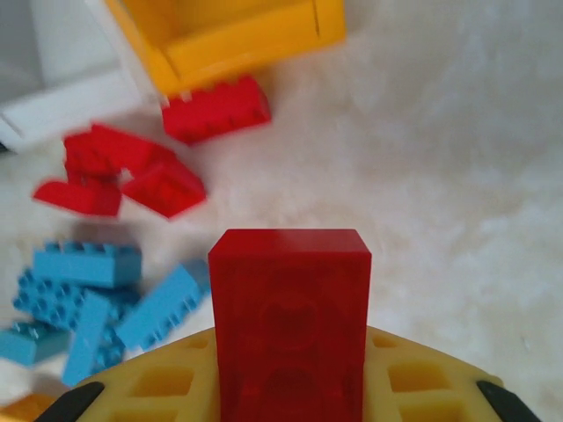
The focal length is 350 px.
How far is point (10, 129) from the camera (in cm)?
23.2
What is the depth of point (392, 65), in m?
0.222
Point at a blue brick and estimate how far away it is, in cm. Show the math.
Location: (163, 309)
Opposite edges: (152, 291), (182, 321)
Apparent size = sqrt((182 - 152)^2 + (321 - 291)^2) = 42 px
True size: about 2.7 cm
Distance = focal length * true size / apparent size = 350 * 2.7 / 42 = 22.5 cm
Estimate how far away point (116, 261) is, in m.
0.223
